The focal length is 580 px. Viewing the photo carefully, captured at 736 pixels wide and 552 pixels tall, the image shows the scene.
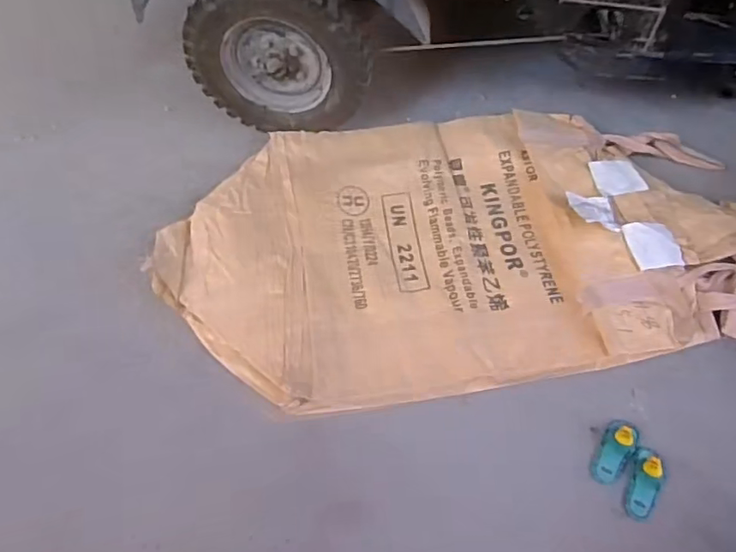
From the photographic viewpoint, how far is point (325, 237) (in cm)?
180.3

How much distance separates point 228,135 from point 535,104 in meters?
1.17

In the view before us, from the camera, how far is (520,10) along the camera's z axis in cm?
200.1

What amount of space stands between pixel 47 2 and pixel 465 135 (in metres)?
1.70

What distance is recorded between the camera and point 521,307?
5.282 ft

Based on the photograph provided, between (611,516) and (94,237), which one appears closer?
(611,516)

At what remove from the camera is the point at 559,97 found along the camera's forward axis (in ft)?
6.63

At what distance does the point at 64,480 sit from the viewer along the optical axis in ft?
4.89

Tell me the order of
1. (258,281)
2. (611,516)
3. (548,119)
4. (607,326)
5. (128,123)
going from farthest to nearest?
(128,123) > (548,119) > (258,281) > (607,326) > (611,516)

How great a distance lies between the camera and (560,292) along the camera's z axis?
5.332 feet

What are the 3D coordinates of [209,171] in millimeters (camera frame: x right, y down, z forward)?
(-592, -397, 2276)

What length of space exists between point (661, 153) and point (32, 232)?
7.130 ft

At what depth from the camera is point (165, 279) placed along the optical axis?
1718 millimetres

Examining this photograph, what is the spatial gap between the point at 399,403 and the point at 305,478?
0.29 meters

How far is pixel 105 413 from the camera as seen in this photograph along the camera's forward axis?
1.58 meters

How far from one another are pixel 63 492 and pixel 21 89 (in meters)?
1.71

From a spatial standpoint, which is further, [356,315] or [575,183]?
[575,183]

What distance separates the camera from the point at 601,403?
1.44 m

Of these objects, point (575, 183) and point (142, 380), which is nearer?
point (142, 380)

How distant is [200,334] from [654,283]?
1291 mm

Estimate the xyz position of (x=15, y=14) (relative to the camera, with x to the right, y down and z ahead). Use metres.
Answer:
(-1.315, -0.985, 2.339)

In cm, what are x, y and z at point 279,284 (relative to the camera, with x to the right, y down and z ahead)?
(-24.6, 2.6, 169.0)

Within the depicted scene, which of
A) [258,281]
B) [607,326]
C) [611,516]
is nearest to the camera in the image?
[611,516]
